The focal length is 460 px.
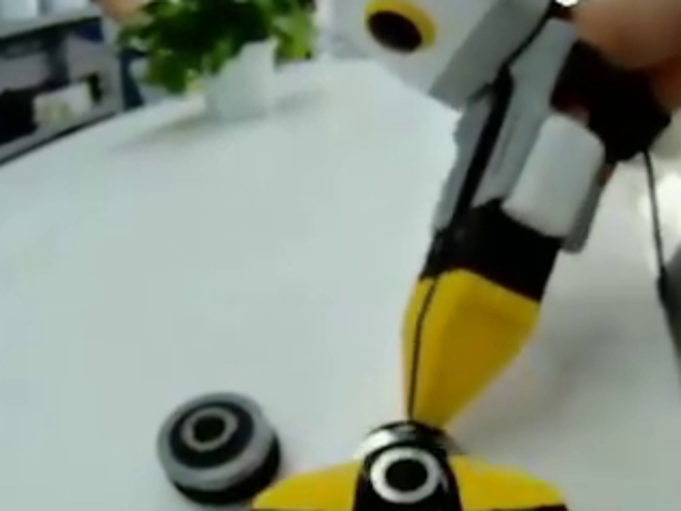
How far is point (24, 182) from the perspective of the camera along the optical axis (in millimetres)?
639

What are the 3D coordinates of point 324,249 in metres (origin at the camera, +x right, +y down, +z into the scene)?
(-0.010, -0.004, 0.293)

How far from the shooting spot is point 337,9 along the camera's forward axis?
181.38 inches

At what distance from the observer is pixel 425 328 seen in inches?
5.27

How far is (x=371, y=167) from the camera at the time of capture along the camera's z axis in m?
0.435

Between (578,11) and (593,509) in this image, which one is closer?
(593,509)

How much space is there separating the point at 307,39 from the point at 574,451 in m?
0.777

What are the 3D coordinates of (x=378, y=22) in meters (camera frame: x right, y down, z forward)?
(0.012, -0.087, 0.155)

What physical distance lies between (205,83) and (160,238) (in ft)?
1.680

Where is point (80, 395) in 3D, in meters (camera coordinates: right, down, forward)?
(-0.128, 0.067, 0.190)

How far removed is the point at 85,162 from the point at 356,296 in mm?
630

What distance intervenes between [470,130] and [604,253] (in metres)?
0.137

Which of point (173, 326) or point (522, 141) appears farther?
point (173, 326)

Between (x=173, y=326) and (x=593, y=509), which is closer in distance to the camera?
(x=593, y=509)

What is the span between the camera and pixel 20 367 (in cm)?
21.1

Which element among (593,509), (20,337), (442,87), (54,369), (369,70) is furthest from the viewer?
(369,70)

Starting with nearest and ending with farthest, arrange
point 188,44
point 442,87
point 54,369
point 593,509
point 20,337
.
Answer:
point 593,509, point 442,87, point 54,369, point 20,337, point 188,44

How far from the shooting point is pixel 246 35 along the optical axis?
694 mm

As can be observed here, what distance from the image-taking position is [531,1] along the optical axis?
123 mm

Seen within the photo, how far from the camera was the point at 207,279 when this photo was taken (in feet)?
0.908

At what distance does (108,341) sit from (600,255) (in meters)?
0.289

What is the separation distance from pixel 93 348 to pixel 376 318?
15.5cm

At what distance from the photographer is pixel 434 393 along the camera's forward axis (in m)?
0.128
